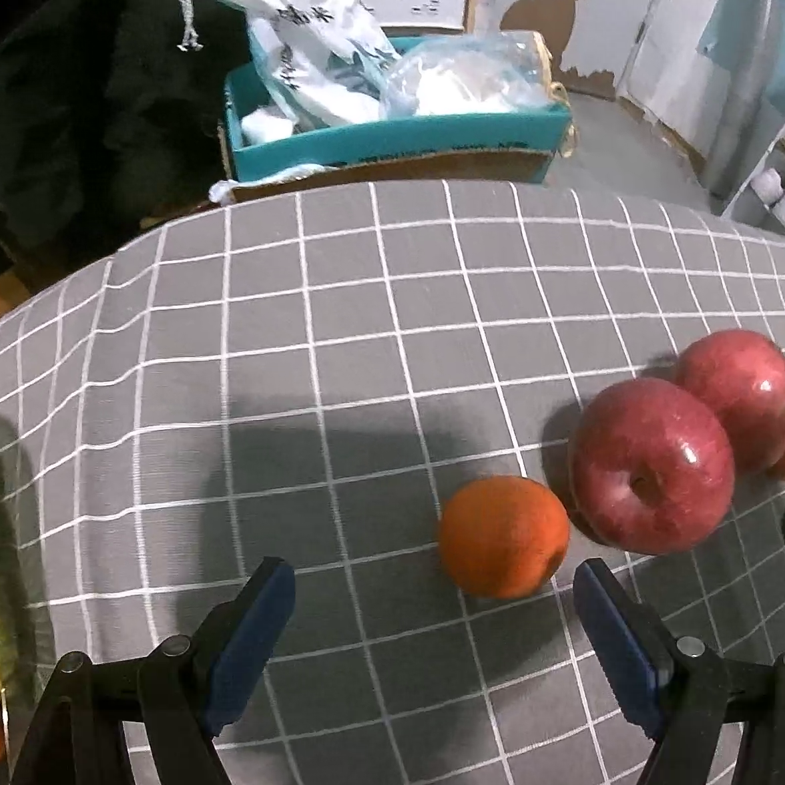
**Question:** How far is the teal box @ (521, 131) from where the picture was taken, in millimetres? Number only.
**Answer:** 318

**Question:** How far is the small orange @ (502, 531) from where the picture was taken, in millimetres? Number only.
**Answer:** 125

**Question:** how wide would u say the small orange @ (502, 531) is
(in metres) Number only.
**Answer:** 0.044

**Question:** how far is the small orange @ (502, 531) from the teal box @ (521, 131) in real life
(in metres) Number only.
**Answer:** 0.408

